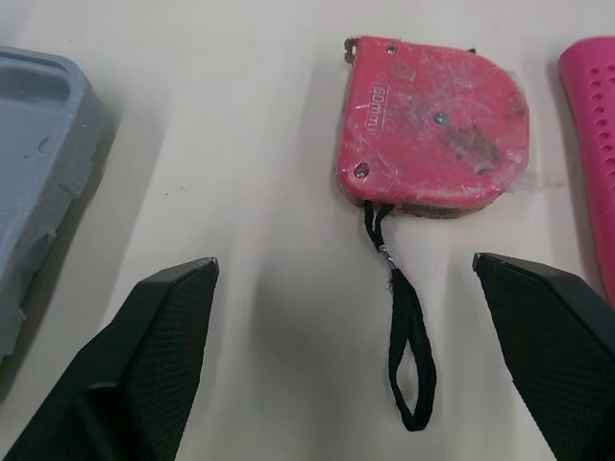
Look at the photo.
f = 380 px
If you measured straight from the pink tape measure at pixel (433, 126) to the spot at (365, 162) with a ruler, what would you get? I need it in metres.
0.025
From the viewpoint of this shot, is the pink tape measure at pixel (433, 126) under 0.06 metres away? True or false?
False
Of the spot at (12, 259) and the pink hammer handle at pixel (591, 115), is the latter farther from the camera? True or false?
True
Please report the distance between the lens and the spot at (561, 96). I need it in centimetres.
14.1
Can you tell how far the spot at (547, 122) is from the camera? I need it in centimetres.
13.8
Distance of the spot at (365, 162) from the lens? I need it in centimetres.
11.7
